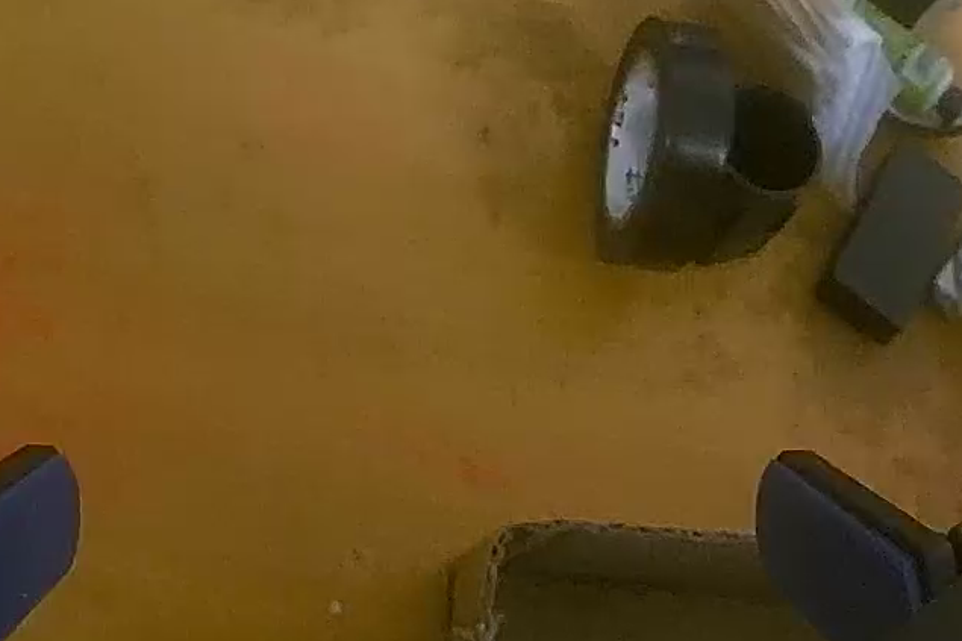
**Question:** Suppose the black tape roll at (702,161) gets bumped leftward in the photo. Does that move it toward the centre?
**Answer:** Yes.

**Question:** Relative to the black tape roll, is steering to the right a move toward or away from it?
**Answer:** Toward.

